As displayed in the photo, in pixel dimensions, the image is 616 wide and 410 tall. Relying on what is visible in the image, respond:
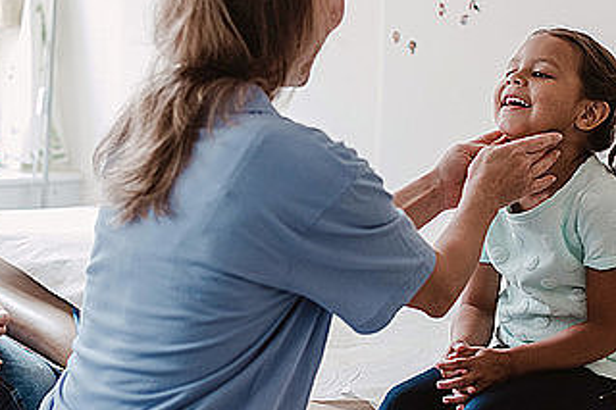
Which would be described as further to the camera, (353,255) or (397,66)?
(397,66)

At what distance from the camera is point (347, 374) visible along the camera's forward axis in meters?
2.30

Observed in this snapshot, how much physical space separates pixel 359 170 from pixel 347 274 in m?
0.10

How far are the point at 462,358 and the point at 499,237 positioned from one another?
24 centimetres

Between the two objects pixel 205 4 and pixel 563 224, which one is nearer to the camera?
pixel 205 4

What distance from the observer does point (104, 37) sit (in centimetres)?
395

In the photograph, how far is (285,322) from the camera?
1.42 meters

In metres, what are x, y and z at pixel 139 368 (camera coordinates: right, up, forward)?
(-0.17, -0.16, 1.38)

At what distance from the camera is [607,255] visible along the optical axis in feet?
6.38

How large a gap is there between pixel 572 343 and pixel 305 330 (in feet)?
2.09

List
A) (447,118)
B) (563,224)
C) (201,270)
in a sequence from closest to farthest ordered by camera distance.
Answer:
(201,270)
(563,224)
(447,118)

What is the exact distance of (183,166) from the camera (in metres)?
1.37

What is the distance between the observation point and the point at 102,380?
1411mm

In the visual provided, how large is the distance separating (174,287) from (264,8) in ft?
0.98

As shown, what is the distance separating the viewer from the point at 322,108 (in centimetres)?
338

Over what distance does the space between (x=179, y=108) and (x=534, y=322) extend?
0.83m

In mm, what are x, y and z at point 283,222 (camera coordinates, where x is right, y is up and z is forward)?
(-23, -17, 1347)

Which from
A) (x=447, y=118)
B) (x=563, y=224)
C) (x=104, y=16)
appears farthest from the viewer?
(x=104, y=16)

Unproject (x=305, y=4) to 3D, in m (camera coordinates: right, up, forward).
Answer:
(0.00, 0.20, 1.43)

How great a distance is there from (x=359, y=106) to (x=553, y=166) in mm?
1242

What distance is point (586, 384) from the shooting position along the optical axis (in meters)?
1.98

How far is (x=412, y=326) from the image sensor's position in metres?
2.68

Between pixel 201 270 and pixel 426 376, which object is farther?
pixel 426 376
